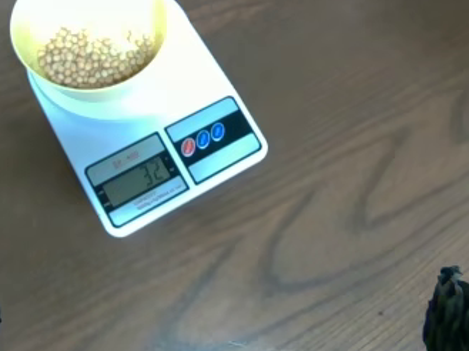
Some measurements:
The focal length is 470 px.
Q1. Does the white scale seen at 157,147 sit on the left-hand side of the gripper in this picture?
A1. yes

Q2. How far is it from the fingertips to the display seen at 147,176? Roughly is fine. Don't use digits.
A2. twenty-nine centimetres

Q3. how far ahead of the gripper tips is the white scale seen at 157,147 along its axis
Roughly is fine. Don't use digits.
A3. twenty-seven centimetres

